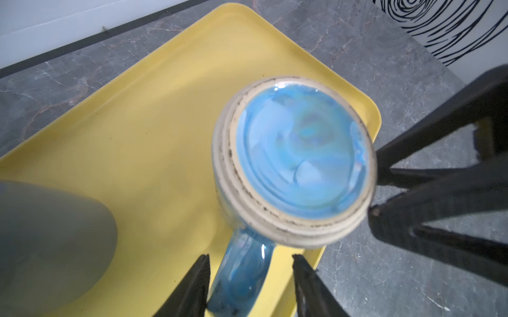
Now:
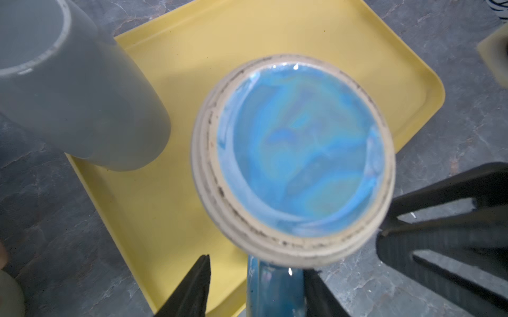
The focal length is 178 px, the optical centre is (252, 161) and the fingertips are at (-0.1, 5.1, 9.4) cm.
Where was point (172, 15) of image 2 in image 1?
[100, 94]
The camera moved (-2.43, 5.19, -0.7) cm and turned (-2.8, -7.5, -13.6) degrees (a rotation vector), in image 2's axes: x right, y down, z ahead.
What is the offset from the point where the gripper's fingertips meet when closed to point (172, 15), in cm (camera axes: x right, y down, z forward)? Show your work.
In image 1: (100, 94)
Lens distortion: small, but non-square pixels can throw off triangulation
Depth ≈ 20.2 cm
Right of the camera ≈ -9.1 cm
Down from the camera ≈ -15.6 cm
Offset = (right, down, depth) − fingertips = (-9.1, -15.6, 20.2) − (-0.1, 5.1, 9.4) = (-9.0, -20.7, 10.8) cm
Between the fingers? no
